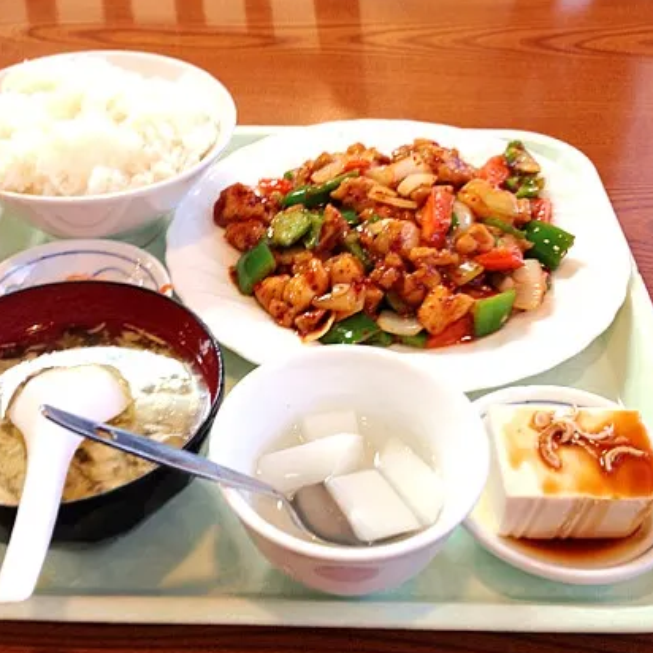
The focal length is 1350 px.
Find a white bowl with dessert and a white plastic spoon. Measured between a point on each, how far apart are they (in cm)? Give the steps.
White bowl with dessert: at (358, 458), depth ≈ 55.8 cm
White plastic spoon: at (49, 460), depth ≈ 52.1 cm
Offset in the image plane ≈ 12.1 cm
Depth offset = 55.8 − 52.1 = 3.7 cm
Straight-line distance = √(offset in the image plane² + depth offset²) = √(12.1² + 3.7²) = 12.7 cm
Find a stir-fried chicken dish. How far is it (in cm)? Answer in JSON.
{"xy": [395, 243], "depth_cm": 67.8}
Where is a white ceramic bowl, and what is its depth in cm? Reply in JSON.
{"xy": [110, 203], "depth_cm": 65.6}
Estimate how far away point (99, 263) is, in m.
0.675
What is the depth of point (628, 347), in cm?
63.7
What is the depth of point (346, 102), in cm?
82.3
